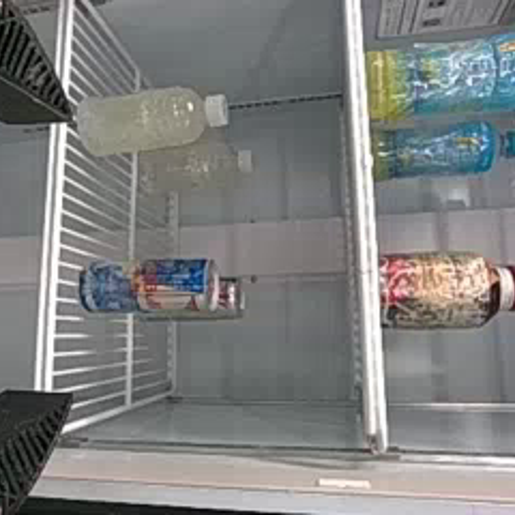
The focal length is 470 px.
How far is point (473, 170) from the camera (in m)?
0.554
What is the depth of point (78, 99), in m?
0.490
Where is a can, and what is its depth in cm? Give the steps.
Position in the image: (174, 284)
Opposite edges: (175, 260), (175, 310)
Size in the image = 310 - 260 = 50 px
Actual size ≈ 4.8 cm
Depth = focal length × actual size / size in the image = 470 × 4.8 / 50 = 45.1 cm
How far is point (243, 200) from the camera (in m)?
0.771
